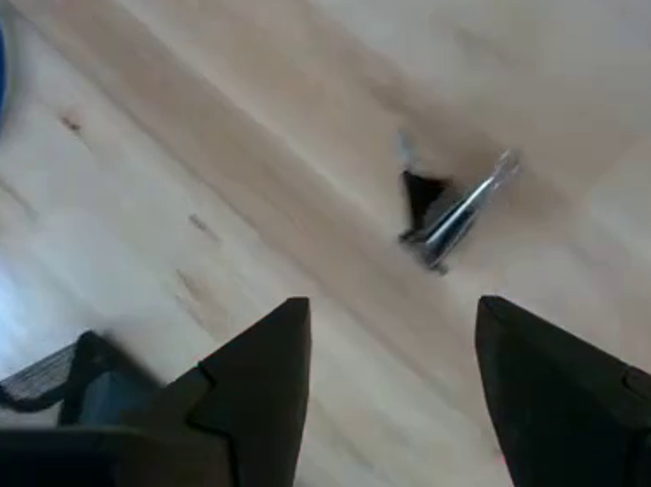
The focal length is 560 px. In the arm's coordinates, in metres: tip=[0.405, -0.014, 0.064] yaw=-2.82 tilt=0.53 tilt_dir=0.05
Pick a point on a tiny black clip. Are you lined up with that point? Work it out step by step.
Tiny black clip: at (455, 208)
Spot straight below the gripper: (492, 250)
Offset right in the image ≈ -0.004 m
Offset up in the image ≈ 0.016 m
Image right, in the arm's axes = (cos(yaw), sin(yaw)) = (cos(-2.82), sin(-2.82)) = (-0.949, -0.316)
Image up, in the arm's axes = (-sin(yaw), cos(yaw)) = (0.316, -0.949)
Move = offset right × image right + offset up × image up = -0.004 × (-0.949, -0.316) + 0.016 × (0.316, -0.949) = (0.009, -0.014) m
Goal = tip + move = (0.405, -0.014) + (0.009, -0.014) = (0.414, -0.028) m
Distance to move = √(0.009² + (-0.014)²) = 0.017 m
Lined up (within 0.02 m)? 0.017 < 0.02, so yes
